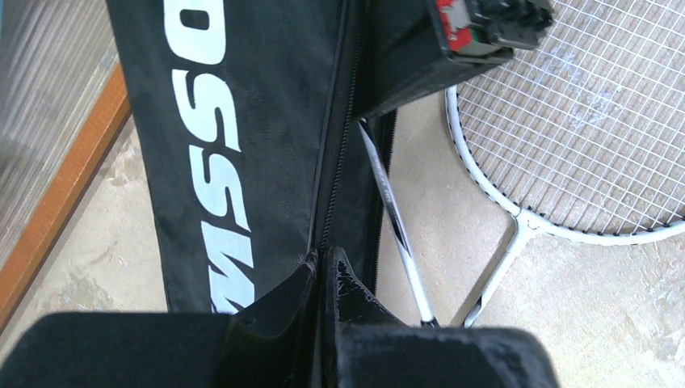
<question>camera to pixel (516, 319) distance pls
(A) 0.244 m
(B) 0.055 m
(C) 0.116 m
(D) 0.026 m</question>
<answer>(A) 0.244 m</answer>
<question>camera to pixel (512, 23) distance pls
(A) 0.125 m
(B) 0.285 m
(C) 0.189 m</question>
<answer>(A) 0.125 m</answer>
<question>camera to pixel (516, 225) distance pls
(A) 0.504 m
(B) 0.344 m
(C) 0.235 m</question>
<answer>(C) 0.235 m</answer>
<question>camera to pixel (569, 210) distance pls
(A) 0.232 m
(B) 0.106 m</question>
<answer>(A) 0.232 m</answer>
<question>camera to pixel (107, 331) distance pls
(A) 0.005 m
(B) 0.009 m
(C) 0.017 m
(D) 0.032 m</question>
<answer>(D) 0.032 m</answer>
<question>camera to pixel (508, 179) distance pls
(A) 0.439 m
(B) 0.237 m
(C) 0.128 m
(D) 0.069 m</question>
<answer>(B) 0.237 m</answer>
